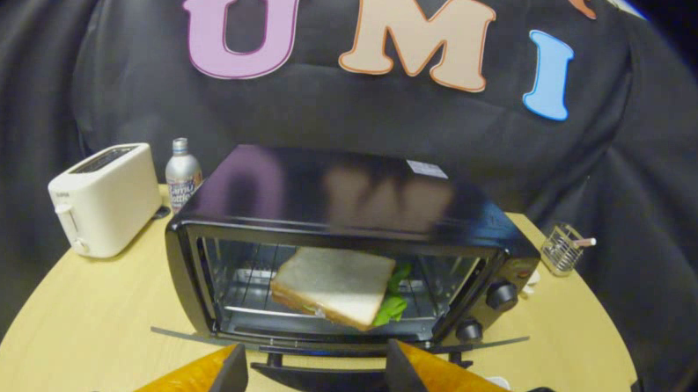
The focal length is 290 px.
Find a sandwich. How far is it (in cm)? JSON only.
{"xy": [337, 286], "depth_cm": 26.3}
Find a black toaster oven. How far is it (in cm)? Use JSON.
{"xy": [351, 247], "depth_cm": 20.3}
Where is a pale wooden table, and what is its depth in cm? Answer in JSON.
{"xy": [105, 313], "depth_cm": 29.9}
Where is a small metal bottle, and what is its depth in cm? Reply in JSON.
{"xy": [182, 172], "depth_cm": 41.3}
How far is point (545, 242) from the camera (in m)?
0.541
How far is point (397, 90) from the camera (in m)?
0.550
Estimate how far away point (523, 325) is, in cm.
35.8
